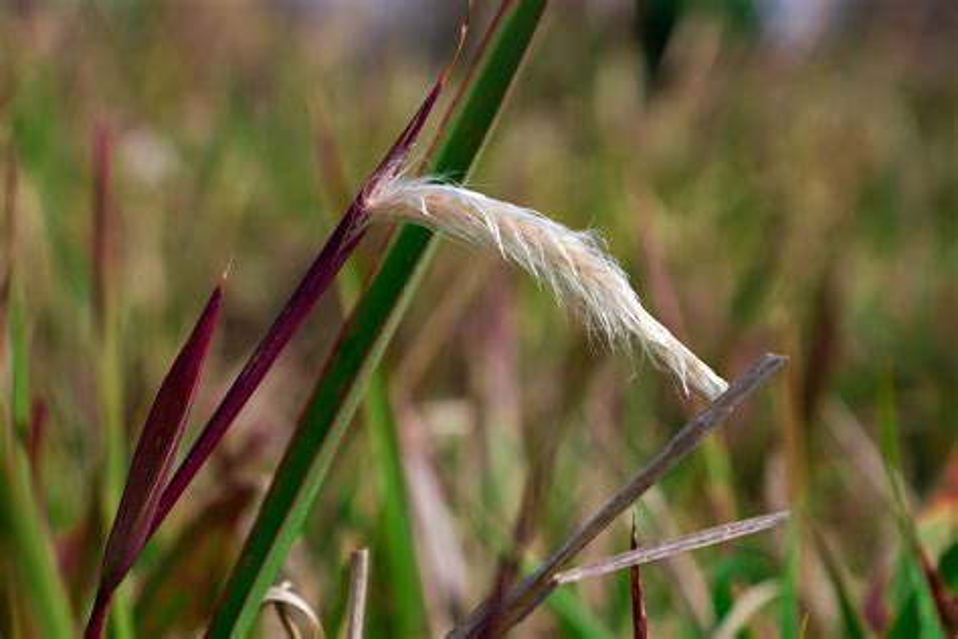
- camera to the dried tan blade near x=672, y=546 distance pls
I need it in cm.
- I'd estimate 43.9 centimeters.
